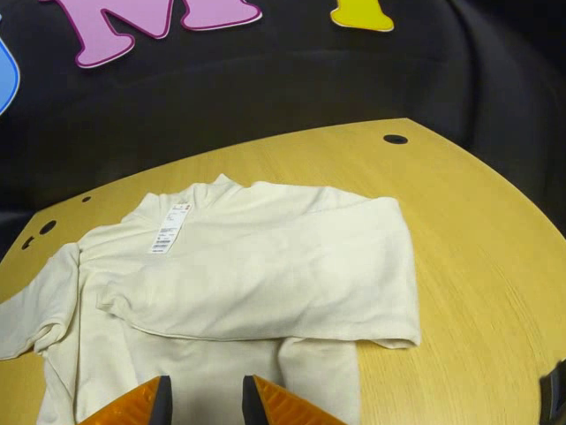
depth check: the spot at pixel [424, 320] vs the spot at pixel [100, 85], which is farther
The spot at pixel [100, 85].
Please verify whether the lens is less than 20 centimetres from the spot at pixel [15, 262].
No.
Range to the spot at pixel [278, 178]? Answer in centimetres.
52.6 centimetres.
